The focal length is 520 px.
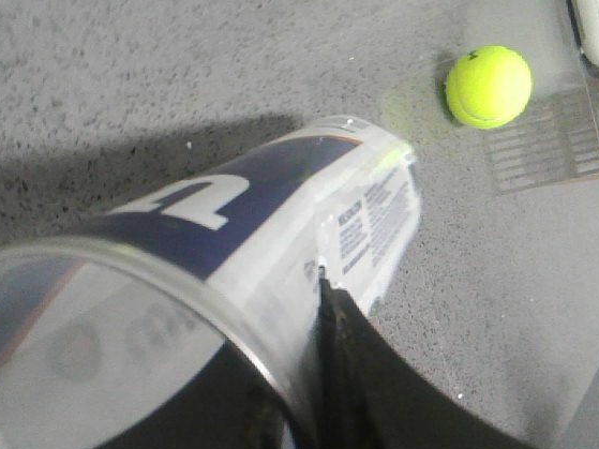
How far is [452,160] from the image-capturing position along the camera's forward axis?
417 millimetres

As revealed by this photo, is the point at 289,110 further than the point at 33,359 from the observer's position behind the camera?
Yes

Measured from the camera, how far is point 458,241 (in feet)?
1.32

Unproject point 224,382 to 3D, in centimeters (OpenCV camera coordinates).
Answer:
(-1.2, 2.4, 8.2)

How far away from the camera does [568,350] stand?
1.765 ft

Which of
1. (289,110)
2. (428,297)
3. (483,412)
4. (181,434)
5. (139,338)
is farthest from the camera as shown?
(483,412)

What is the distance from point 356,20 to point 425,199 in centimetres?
13.2

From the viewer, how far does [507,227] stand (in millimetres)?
475

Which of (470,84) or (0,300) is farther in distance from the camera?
(470,84)

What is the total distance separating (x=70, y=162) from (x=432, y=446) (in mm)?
169

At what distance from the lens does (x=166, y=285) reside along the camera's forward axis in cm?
8.8

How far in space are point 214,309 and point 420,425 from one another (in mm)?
37

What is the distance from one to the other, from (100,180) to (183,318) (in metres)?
0.08

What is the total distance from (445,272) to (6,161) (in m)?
0.29

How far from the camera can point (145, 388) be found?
14.6 centimetres

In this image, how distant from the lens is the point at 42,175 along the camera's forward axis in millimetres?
183

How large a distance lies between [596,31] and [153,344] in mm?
814

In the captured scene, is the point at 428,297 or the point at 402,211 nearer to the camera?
the point at 402,211

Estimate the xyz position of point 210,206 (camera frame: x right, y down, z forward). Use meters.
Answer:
(-0.019, -0.004, 0.114)

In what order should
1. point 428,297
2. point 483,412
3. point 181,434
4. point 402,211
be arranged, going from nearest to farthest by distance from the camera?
point 181,434 → point 402,211 → point 428,297 → point 483,412

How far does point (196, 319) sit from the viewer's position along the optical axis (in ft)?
0.29

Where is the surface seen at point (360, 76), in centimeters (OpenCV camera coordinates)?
(4.0, -9.6, 34.0)

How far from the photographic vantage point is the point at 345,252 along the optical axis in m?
0.15
